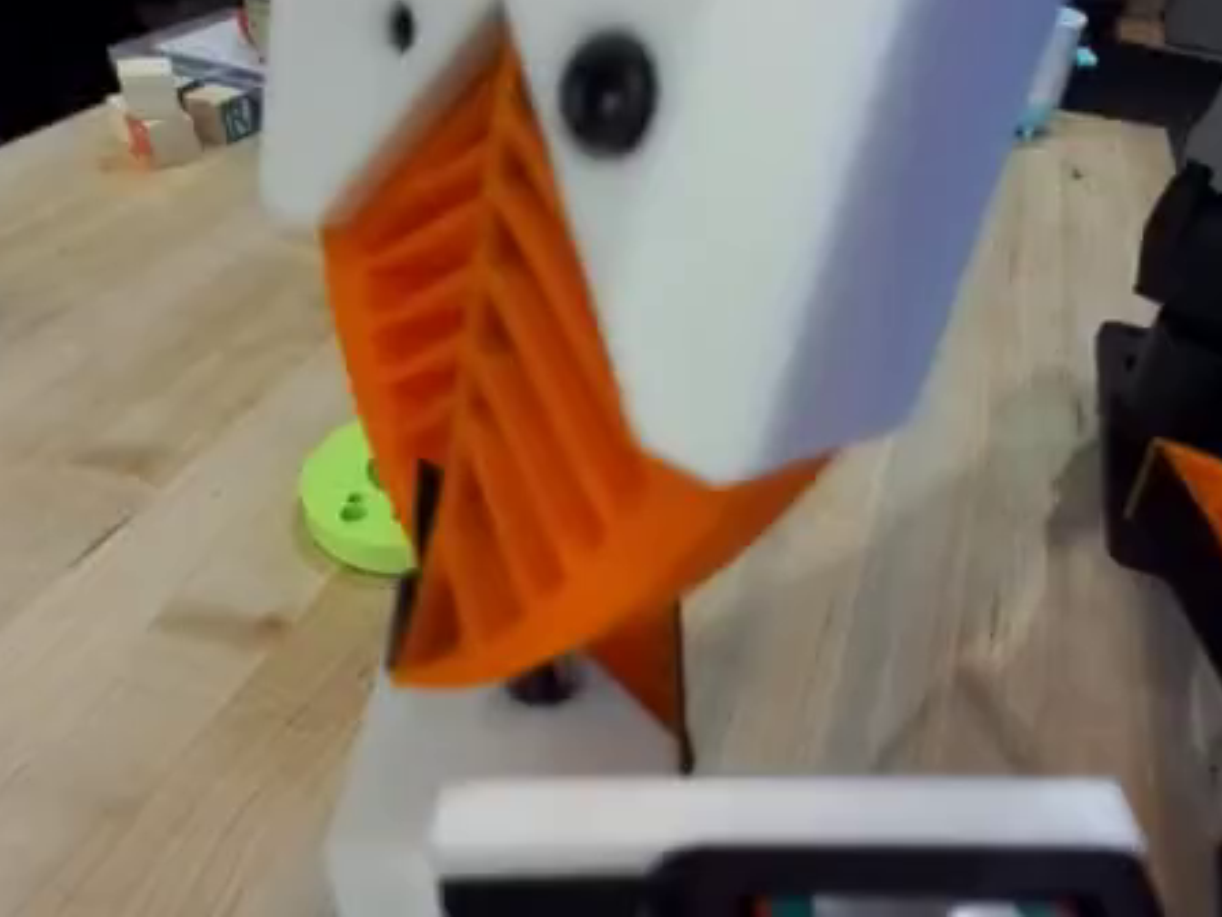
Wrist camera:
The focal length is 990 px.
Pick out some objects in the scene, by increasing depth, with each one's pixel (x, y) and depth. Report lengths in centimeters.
lime green disc: [347, 514]; 38.1 cm
wooden block: [148, 85]; 61.5 cm
wooden block: [159, 143]; 63.2 cm
wooden block: [219, 113]; 66.3 cm

